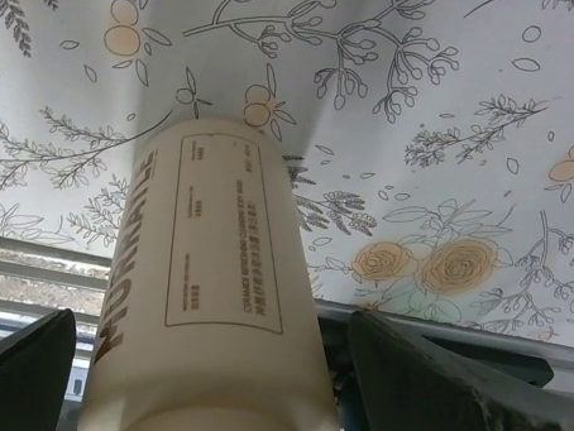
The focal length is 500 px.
**The distance from the gripper fingertips to the cream bottle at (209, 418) is what?**
I'd put it at 4.5 centimeters.

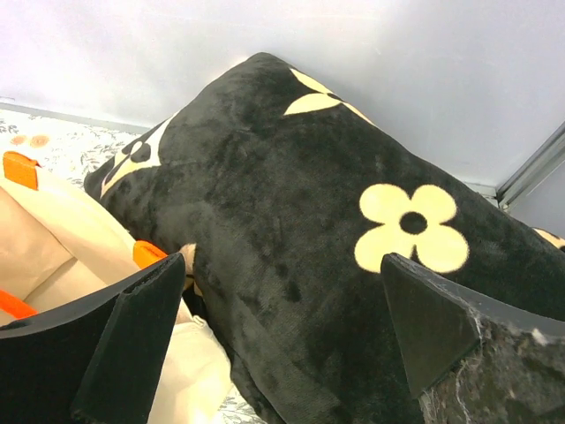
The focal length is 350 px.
**The distance from the gripper fingertips to the canvas bag at (77, 240) is what?**
I'd put it at 35.9 centimeters.

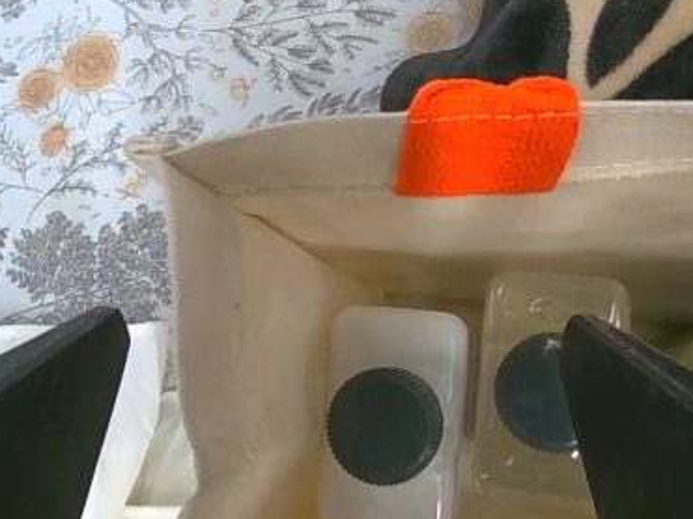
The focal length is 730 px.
**The distance from the gripper fingertips to the black cap at (381, 415) is what?**
I'd put it at 8.0 centimeters.

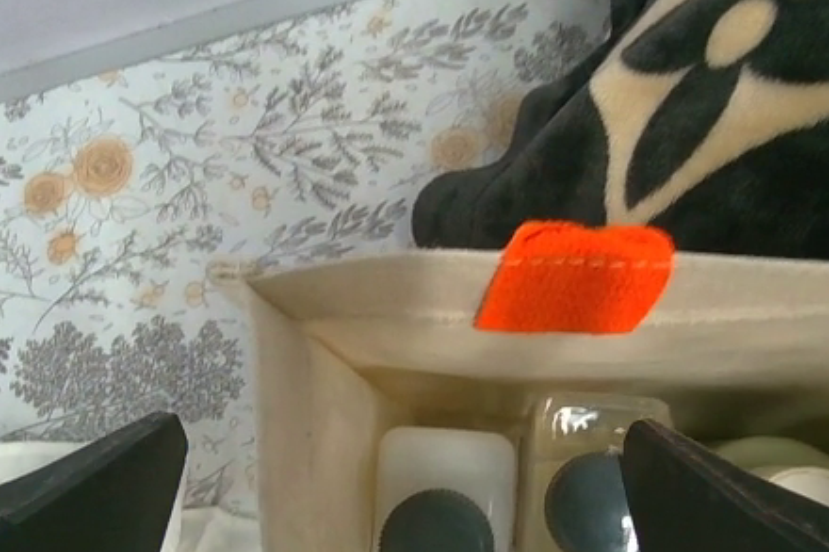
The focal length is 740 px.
**The distance from the gripper fingertips to the black cap at (438, 537) is what?**
I'd put it at 8.3 centimeters.

